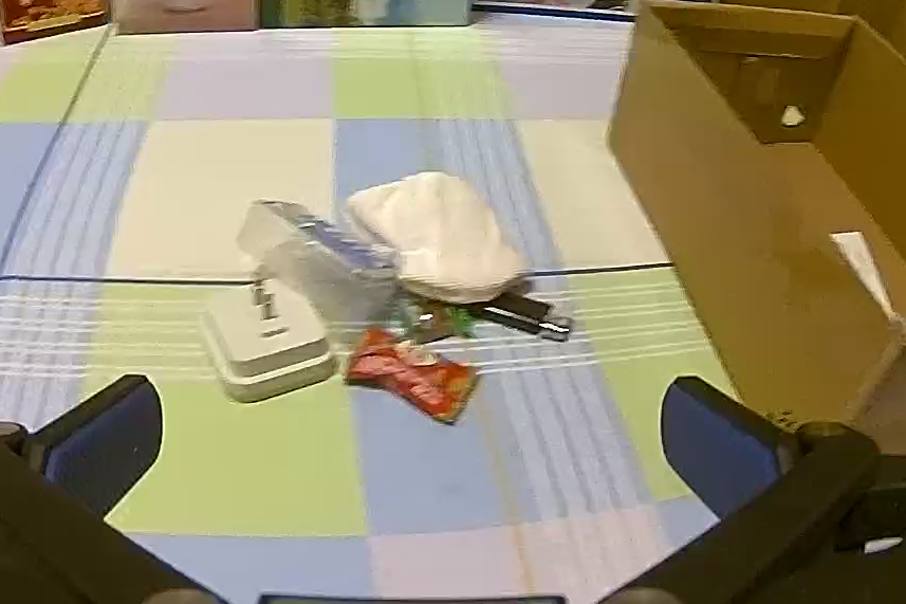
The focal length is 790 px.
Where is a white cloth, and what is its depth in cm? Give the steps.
Position in the image: (437, 233)
Edges: (394, 182), (493, 297)
Apparent size = √((493 - 394)² + (297 - 182)²) = 152 px
Real size ≈ 9.2 cm
Distance from the camera = focal length × real size / apparent size = 790 × 9.2 / 152 = 47.8 cm
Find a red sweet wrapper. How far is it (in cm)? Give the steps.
Position in the image: (413, 370)
Edges: (354, 349), (467, 400)
Apparent size = √((467 - 354)² + (400 - 349)²) = 124 px
Real size ≈ 6.7 cm
Distance from the camera = focal length × real size / apparent size = 790 × 6.7 / 124 = 42.7 cm
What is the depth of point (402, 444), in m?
0.394
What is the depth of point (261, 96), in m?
0.635
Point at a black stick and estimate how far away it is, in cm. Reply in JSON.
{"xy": [524, 310], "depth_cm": 47.0}
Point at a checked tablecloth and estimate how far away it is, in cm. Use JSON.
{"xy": [244, 146], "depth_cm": 58.1}
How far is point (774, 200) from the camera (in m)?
0.390
